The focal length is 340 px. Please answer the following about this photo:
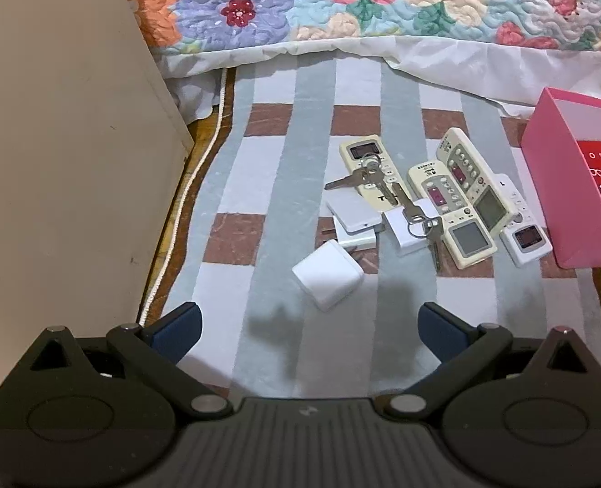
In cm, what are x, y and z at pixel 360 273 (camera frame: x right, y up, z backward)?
(5.8, -2.8, -32.6)

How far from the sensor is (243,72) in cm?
49.2

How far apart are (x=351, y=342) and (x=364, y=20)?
0.43 meters

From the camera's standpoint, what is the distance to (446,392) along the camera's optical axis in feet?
0.21

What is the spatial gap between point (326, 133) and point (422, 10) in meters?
0.24

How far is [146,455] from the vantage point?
4.5 centimetres

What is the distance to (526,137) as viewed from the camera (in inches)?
15.10

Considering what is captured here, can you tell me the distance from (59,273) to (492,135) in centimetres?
55.8

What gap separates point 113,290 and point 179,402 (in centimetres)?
31.2

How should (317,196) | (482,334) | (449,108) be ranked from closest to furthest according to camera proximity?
(482,334)
(317,196)
(449,108)

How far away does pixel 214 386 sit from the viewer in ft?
1.04

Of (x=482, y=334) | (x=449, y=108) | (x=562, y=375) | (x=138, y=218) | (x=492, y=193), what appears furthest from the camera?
(x=449, y=108)

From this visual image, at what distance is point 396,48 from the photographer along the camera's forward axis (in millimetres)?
436

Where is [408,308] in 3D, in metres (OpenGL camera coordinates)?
(0.109, -0.066, -0.330)

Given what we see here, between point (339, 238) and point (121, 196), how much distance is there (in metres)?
0.24

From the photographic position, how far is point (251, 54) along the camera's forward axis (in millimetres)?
433

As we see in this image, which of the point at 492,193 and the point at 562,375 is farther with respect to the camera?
the point at 492,193

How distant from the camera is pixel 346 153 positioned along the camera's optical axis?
42.0 centimetres

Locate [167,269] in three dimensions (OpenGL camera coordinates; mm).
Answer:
(-161, -32, -391)

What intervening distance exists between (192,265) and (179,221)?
7.1 cm

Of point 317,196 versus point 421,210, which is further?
point 317,196

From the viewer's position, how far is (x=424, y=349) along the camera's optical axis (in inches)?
12.09

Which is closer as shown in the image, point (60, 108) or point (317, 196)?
point (60, 108)
